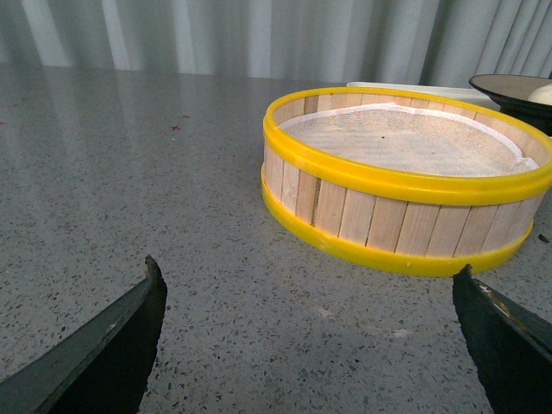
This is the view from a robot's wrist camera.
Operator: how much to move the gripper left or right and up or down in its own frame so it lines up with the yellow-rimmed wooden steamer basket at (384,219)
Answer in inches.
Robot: It's 2.2 in to the right and 1.4 in down in the gripper's frame.
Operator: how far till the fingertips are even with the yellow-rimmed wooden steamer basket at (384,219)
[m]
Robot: Close to 0.095 m.
